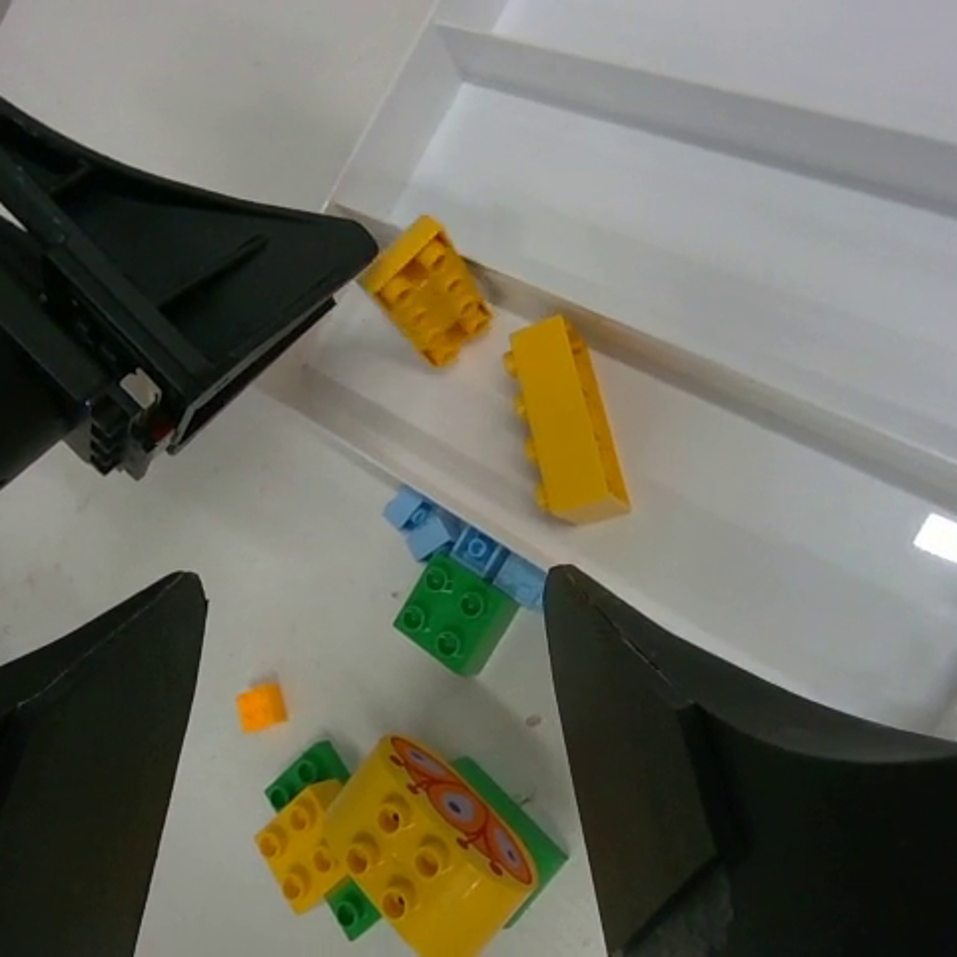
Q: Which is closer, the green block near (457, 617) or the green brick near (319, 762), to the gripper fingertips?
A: The green block sits closer.
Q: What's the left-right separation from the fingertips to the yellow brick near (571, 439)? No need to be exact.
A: Maybe 59 mm to the right.
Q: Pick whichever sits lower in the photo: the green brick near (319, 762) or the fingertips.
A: In the photo, the green brick near (319, 762) appears lower than the fingertips.
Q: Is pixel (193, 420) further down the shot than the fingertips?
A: No.
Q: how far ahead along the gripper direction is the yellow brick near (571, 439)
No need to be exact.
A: Looks like 87 mm.
